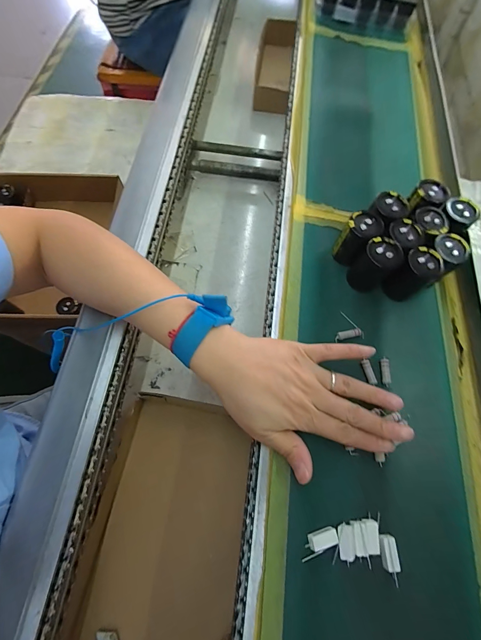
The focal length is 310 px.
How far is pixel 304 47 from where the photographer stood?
1.628 feet

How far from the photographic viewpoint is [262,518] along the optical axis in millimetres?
247

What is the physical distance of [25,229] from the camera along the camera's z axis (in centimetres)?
27.0

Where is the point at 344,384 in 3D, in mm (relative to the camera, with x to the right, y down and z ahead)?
(88, 54, 259)

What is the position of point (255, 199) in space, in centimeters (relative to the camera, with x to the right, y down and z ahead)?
(2.5, -20.5, 52.2)

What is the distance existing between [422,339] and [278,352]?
0.17 metres

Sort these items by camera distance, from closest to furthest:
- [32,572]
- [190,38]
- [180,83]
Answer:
[32,572]
[180,83]
[190,38]

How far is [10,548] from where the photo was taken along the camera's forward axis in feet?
0.76

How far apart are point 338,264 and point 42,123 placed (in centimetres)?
82.8

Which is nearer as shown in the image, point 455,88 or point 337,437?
point 337,437

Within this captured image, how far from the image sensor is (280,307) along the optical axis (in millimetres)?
321

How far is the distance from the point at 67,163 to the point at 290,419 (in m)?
0.77

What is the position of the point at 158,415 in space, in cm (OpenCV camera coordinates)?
(-10.2, 11.9, 38.3)

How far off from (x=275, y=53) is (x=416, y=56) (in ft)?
1.05

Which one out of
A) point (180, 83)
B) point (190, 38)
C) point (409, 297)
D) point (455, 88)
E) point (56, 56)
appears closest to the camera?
point (409, 297)

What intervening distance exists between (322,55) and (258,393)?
1.801 feet

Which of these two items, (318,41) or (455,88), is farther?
(455,88)

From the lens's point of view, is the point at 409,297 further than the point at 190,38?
No

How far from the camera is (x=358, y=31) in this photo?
1.729 ft

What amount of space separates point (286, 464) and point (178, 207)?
42.0 cm

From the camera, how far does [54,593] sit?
0.23 m

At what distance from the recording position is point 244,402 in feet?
0.79

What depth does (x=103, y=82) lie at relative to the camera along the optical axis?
0.95 metres
